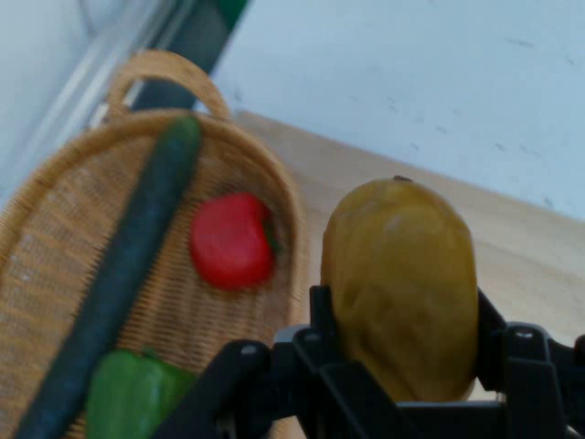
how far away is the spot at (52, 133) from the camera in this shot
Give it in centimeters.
Approx. 62.8 cm.
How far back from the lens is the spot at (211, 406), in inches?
Approx. 4.4 in.
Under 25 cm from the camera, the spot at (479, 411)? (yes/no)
Yes.
